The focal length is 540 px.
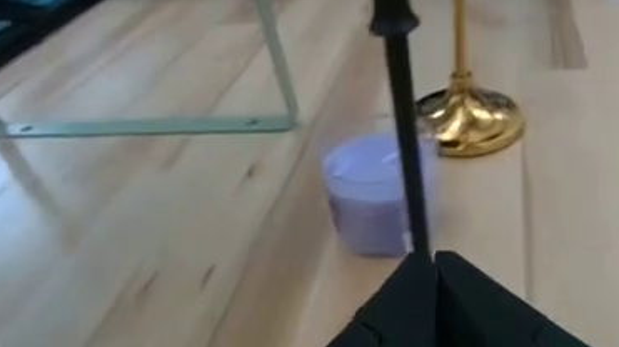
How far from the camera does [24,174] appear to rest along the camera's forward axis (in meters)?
0.380

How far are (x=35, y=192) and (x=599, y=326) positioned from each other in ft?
1.073

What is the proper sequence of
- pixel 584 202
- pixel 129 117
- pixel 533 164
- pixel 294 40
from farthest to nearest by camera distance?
pixel 294 40, pixel 129 117, pixel 533 164, pixel 584 202

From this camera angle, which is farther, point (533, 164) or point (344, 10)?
point (344, 10)

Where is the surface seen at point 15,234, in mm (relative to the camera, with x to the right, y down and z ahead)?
(-162, 34, 326)

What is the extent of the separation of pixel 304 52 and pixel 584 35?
0.217 m

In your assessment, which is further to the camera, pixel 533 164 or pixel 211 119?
pixel 211 119

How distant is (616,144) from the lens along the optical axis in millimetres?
272

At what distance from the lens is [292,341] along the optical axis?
8.70 inches

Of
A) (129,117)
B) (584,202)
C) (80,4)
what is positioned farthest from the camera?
(80,4)

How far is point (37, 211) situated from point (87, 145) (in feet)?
0.224

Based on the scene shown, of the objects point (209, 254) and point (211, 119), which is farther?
point (211, 119)

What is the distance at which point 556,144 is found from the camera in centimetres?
28.3

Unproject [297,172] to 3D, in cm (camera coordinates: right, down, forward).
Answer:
(-0.5, 0.0, 31.5)

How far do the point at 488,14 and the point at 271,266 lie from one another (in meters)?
0.303

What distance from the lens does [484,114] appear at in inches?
11.70

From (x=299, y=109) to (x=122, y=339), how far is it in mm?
189

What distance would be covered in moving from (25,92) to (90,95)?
74 millimetres

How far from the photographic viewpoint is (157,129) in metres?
0.390

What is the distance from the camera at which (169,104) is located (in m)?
0.419

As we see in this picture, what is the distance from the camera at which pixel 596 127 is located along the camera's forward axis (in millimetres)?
286

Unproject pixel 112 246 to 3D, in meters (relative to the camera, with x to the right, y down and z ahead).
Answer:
(-0.101, 0.038, 0.298)

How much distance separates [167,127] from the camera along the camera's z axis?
1.272 ft
